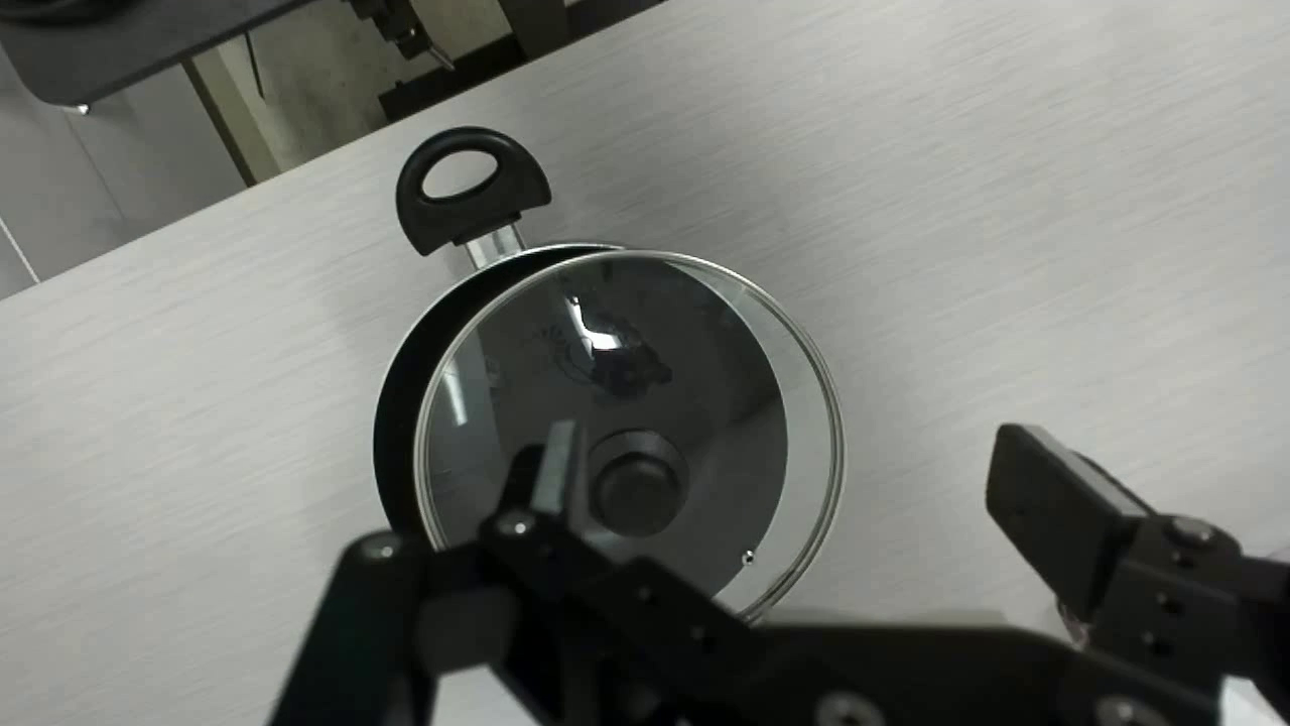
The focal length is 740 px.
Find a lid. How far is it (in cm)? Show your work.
Pixel: (638, 346)
Endpoints: (434, 372), (842, 464)
Size in the image = sqrt((842 - 434)^2 + (464 - 372)^2) = 418 px
True size ≈ 23.3 cm
Distance from the camera = focal length * true size / size in the image = 740 * 23.3 / 418 = 41.2 cm
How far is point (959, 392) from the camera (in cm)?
55.6
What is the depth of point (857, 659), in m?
0.090
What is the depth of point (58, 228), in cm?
80.9
